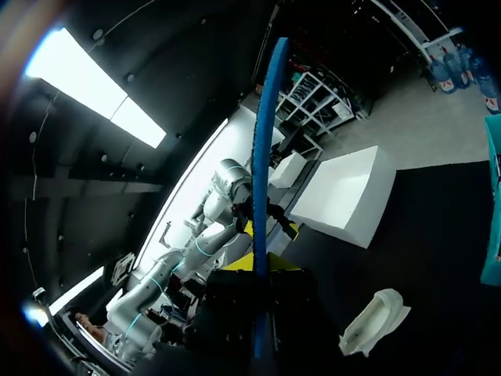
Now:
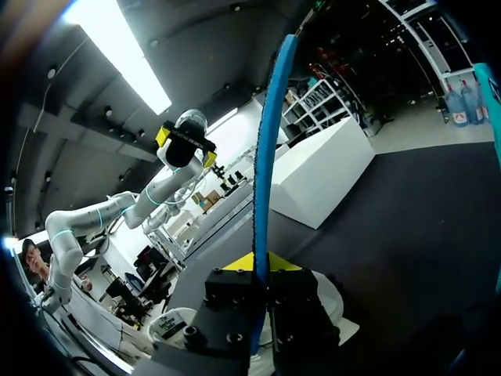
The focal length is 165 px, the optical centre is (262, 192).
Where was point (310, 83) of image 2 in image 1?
[294, 78]
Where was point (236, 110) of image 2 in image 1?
[226, 121]
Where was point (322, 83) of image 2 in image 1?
[306, 76]
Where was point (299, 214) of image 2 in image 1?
[353, 240]
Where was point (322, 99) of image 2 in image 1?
[310, 91]
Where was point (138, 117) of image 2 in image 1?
[134, 153]
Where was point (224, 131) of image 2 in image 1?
[218, 145]
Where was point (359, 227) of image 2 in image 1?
[400, 244]
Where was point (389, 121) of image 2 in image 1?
[379, 97]
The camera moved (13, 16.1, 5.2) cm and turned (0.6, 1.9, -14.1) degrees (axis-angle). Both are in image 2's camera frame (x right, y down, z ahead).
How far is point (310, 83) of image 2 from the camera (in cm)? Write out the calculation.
Same point in image 1: (294, 78)
Lens distortion: too large to triangulate
Depth: about 275.2 cm
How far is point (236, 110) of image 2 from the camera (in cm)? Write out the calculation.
Same point in image 1: (226, 121)
Lens distortion: too large to triangulate
Depth: about 452.4 cm
